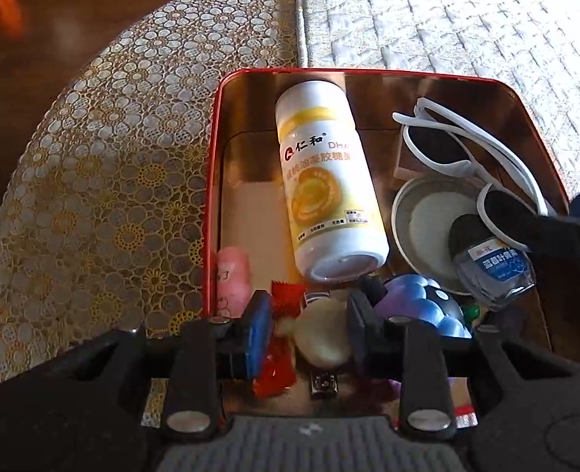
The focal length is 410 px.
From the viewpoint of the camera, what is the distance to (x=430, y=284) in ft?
0.529

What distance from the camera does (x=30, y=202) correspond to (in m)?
0.243

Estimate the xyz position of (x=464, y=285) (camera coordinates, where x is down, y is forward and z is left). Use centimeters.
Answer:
(2.5, 18.6, -8.4)

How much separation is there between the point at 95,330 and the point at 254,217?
113mm

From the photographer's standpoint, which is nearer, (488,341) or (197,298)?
(488,341)

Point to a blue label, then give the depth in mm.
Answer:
(491,262), 180 mm

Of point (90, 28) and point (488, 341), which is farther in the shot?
point (90, 28)

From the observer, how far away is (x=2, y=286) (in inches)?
8.46

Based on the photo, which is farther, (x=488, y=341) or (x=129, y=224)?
(x=129, y=224)

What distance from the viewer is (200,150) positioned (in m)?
0.268

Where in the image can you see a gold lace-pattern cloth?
[105, 166]

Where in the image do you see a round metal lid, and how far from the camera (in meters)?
(417, 221), 0.213 meters

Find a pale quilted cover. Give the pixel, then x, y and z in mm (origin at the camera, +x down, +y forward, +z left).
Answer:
[477, 23], at (-221, 359, -197)

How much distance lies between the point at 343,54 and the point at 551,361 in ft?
0.990

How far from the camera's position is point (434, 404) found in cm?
6.4

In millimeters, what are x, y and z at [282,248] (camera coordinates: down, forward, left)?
(7, 230, 4)

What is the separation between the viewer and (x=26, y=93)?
0.981 metres

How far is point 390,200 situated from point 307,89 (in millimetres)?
81

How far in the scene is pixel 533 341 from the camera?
0.203 m

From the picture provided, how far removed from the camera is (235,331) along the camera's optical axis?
100mm

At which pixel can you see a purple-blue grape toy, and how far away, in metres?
[428, 303], 0.147 metres

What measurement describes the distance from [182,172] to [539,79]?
337 millimetres
